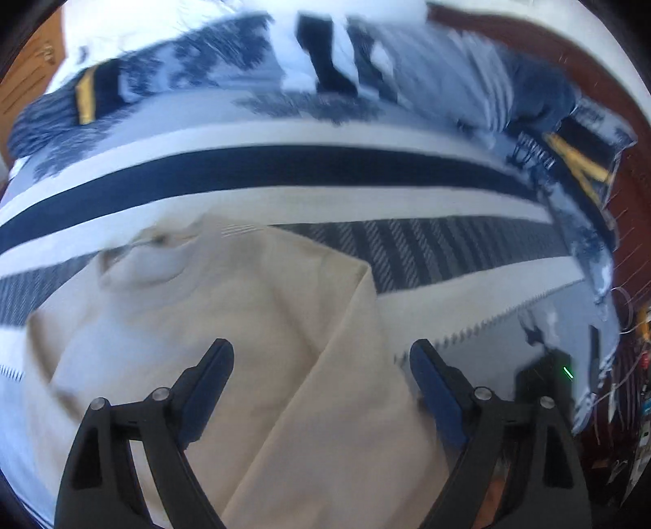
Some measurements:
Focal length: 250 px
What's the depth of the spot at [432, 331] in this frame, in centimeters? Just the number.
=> 25.3
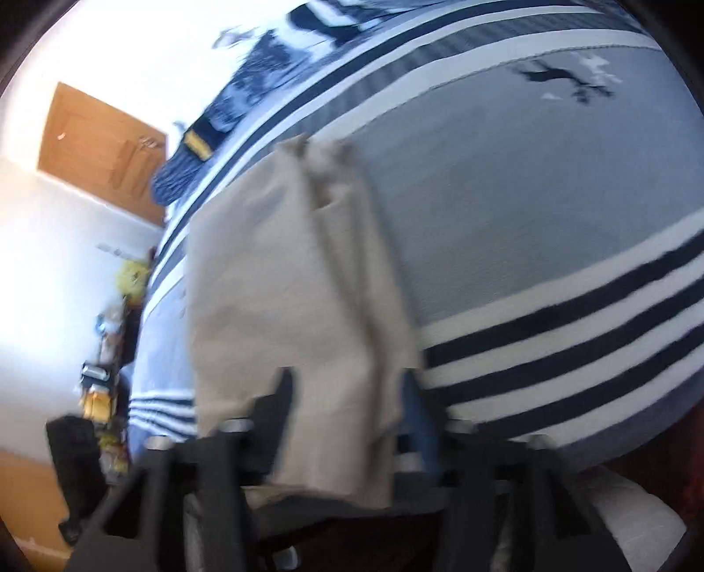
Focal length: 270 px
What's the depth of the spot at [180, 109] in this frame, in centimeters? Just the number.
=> 129.9
